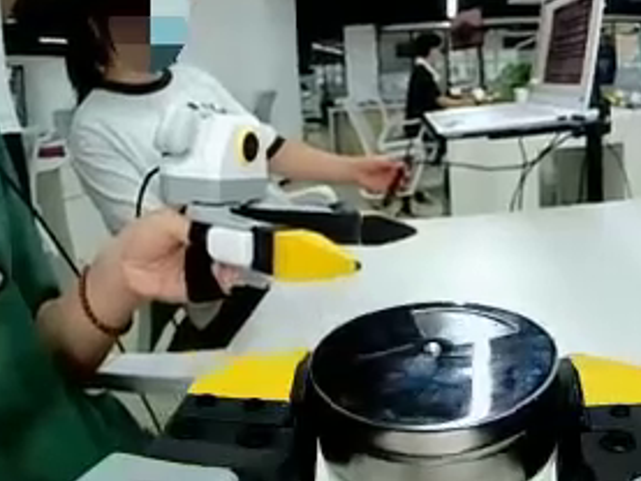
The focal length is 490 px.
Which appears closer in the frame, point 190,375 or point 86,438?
point 86,438

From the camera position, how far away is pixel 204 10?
3883mm

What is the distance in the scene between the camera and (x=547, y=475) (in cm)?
9.1

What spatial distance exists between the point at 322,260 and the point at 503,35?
5.048 meters

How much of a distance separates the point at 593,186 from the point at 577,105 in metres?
0.235

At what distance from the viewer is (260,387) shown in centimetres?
10.1

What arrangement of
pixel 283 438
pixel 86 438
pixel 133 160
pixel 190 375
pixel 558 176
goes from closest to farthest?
pixel 283 438
pixel 86 438
pixel 190 375
pixel 133 160
pixel 558 176

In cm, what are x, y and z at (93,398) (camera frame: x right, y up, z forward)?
(-21.3, -15.2, 40.1)

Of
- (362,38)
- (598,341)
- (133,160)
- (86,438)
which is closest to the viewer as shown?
(598,341)

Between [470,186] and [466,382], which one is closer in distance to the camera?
[466,382]

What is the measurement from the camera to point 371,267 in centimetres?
51.3

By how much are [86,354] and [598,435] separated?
0.444 meters

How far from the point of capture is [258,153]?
0.380m

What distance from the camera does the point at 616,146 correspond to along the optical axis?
1.808 meters

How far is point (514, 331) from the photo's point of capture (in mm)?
107

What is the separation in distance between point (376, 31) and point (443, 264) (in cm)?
486.3

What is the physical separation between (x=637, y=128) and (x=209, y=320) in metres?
1.850

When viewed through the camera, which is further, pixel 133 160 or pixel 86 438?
pixel 133 160

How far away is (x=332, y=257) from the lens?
26.3 cm

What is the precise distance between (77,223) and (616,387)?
83.75 inches

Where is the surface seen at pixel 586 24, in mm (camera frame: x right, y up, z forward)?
(427, 346, 652)

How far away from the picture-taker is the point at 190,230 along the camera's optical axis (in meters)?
0.333

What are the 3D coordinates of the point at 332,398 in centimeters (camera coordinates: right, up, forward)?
(0.1, -3.2, 9.5)
